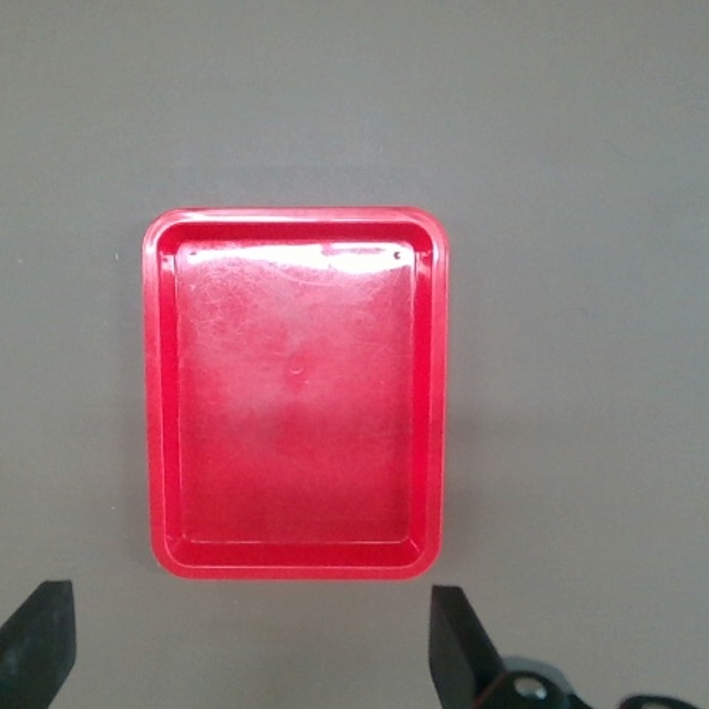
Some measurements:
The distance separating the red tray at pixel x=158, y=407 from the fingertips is 39.2 cm.
